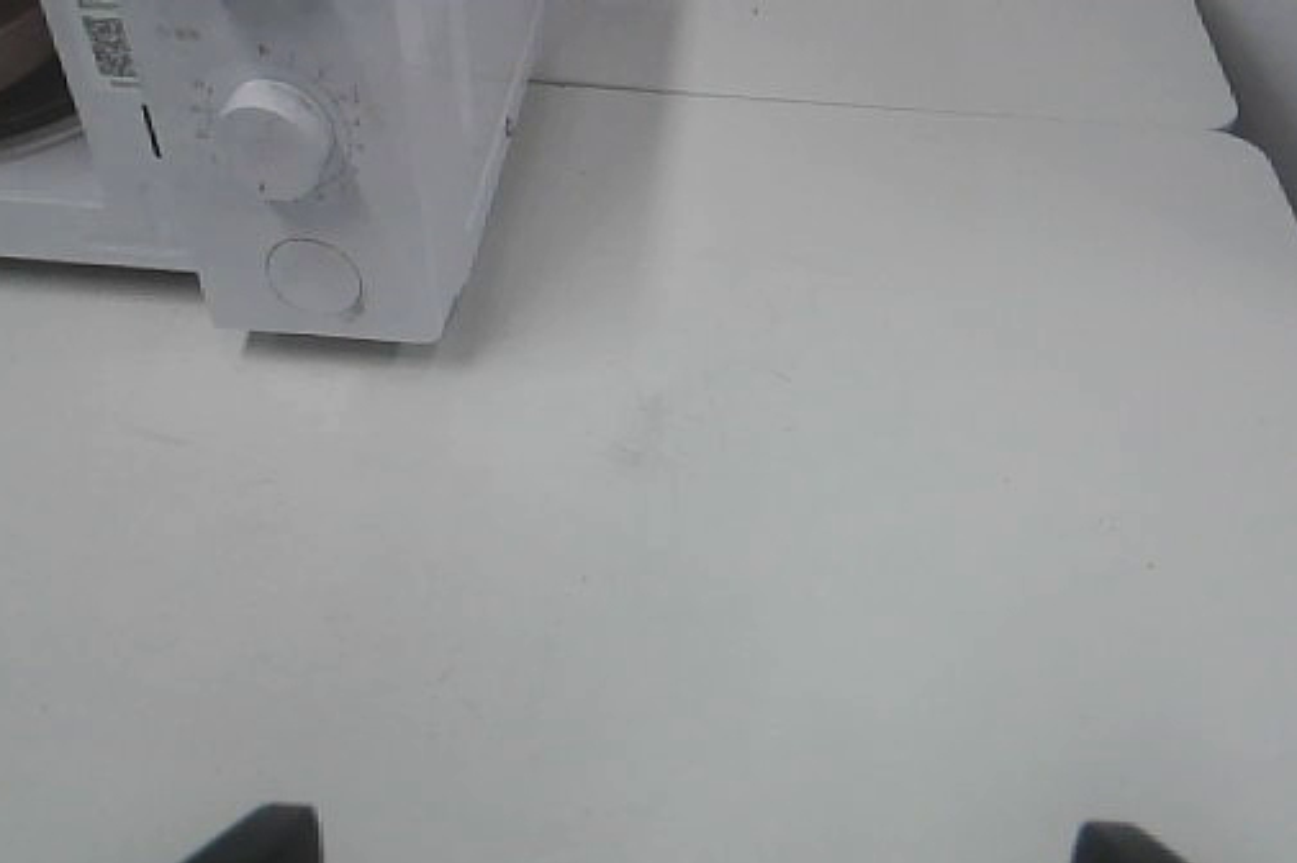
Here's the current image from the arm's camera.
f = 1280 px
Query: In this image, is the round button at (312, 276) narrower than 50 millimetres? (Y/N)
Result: Y.
